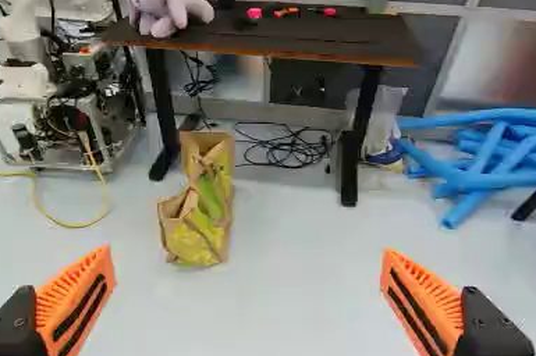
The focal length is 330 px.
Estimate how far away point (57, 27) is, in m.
1.432
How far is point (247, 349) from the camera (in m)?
0.956
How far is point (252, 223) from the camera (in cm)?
133.2
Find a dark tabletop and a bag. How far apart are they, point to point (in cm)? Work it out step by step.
Dark tabletop: pixel (305, 38), depth ≈ 112.1 cm
Bag: pixel (198, 206), depth ≈ 109.5 cm
Offset in the image plane ≈ 67.0 cm
Depth offset = 112.1 - 109.5 = 2.6 cm
Straight-line distance = √(offset in the image plane² + depth offset²) = √(67.0² + 2.6²) = 67.1 cm
